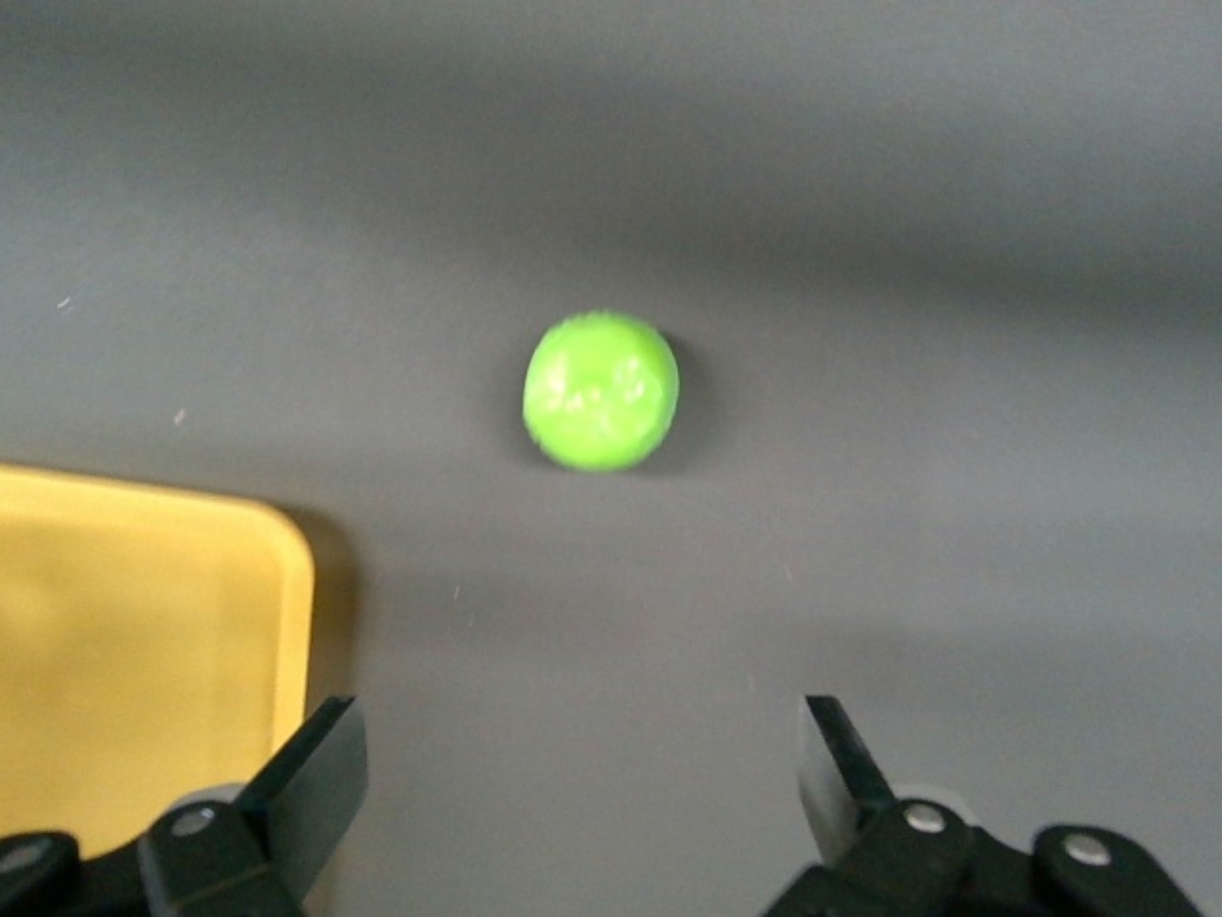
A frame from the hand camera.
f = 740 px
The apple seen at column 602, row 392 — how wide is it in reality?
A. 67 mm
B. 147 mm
A
